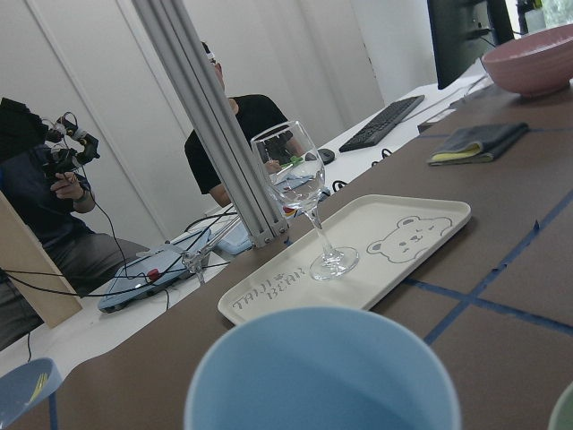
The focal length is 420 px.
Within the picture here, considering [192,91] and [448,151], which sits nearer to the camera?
[192,91]

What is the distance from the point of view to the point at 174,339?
567 mm

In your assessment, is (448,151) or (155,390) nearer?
(155,390)

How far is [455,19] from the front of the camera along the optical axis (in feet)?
3.391

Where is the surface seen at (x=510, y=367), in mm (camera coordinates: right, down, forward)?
(170, 114, 316)

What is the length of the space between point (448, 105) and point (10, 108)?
125.1 cm

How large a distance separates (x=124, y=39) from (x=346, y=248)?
2293mm

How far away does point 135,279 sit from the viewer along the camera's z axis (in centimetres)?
106.4

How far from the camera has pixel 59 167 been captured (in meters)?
1.216

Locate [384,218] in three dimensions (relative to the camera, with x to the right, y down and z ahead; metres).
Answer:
(0.145, 0.001, 0.618)

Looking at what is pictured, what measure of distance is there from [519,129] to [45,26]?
2360 millimetres

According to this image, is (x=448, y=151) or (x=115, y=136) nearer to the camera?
(x=448, y=151)

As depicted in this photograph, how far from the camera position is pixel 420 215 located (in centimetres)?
57.6

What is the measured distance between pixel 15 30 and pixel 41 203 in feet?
3.965

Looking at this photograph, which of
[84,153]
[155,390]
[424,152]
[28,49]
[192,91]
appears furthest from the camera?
[28,49]

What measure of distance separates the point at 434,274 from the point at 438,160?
1.040ft

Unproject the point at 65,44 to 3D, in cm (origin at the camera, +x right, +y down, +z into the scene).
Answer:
(-117.9, -92.2, 221.1)

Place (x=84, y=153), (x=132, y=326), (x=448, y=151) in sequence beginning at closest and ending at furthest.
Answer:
1. (x=448, y=151)
2. (x=132, y=326)
3. (x=84, y=153)

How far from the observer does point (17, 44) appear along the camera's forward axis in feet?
6.890

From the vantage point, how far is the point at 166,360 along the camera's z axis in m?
0.529

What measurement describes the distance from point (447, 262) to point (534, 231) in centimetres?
9.6

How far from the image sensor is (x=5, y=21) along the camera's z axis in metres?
2.065

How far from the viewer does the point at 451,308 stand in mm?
398
